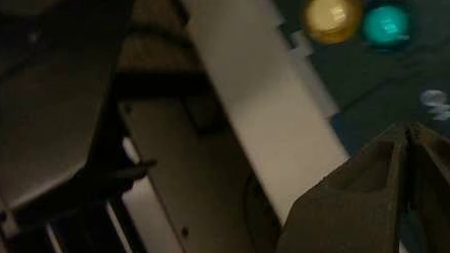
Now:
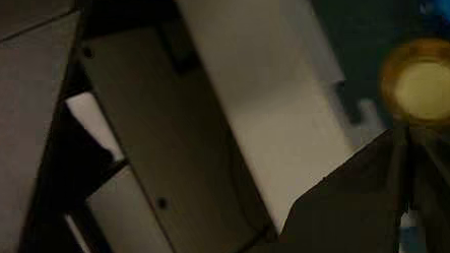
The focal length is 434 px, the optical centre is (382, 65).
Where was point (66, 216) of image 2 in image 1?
[108, 206]
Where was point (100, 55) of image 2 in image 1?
[136, 113]
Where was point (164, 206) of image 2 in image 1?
[186, 235]
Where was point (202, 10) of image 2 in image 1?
[208, 39]
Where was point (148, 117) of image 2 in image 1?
[174, 164]
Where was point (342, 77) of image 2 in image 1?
[282, 20]
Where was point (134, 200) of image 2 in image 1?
[161, 225]
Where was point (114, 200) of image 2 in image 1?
[145, 221]
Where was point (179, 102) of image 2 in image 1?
[199, 157]
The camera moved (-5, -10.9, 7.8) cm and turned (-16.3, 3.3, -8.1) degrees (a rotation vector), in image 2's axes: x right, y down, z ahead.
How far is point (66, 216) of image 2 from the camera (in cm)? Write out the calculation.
In image 1: (108, 206)
Lens distortion: small
With the camera's turn undone = (108, 206) rotated by (16.3, -3.3, 8.1) degrees = (74, 40)
Shift in y = 40 - 216 = -176 px
Pixels from centre = 40 - 65 = -25 px
Depth = (focal length * move down - pixels from centre * move ahead) / shift = (434 * (-10.9) - (-25) * 7.8) / (-176) = (-4730.6 - (-195)) / (-176) = -4535.6 / (-176) = 25.8 cm
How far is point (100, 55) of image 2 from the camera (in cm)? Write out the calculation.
In image 1: (136, 113)
Lens distortion: small
With the camera's turn undone = (136, 113) rotated by (16.3, -3.3, 8.1) degrees = (100, -51)
Shift in y = -51 - 55 = -106 px
Pixels from centre = -51 - 65 = -116 px
Depth = (focal length * move down - pixels from centre * move ahead) / shift = (434 * (-10.9) - (-116) * 7.8) / (-106) = (-4730.6 - (-904.8)) / (-106) = -3825.8 / (-106) = 36.1 cm
